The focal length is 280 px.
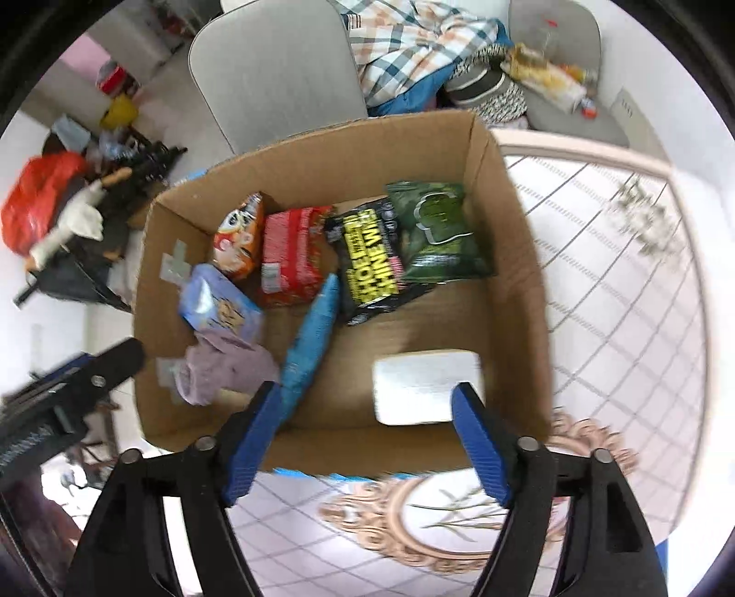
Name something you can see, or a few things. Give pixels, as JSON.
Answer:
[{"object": "patterned table", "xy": [611, 293]}]

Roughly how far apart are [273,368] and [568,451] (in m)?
0.33

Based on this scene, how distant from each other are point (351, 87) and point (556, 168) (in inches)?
20.20

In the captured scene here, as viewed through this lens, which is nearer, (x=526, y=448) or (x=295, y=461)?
(x=526, y=448)

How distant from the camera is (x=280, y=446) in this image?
0.683ft

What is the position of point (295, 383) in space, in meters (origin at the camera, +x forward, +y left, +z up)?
(0.244, 0.062, -0.064)

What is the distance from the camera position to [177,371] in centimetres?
25.4

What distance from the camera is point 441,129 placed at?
7.68 inches

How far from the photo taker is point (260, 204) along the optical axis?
0.26 meters

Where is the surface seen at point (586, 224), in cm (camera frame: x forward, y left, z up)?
(25.1, -26.7, 10.6)

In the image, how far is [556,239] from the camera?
10.12 inches

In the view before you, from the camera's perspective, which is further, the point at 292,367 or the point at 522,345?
the point at 292,367

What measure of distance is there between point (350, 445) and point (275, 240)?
0.673 feet

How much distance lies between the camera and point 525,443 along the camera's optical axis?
0.232 feet

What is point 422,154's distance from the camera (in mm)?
227

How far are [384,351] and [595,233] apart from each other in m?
0.29

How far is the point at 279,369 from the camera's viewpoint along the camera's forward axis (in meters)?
0.28

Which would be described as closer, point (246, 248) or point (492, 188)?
point (492, 188)
